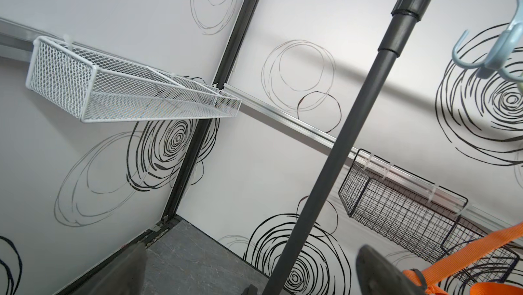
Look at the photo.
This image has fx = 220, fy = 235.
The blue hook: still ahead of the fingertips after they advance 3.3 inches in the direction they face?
yes
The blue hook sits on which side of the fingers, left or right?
right
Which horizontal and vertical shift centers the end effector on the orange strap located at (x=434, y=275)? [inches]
right by 9.0; down by 7.4
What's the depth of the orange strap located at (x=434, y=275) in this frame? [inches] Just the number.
10.7
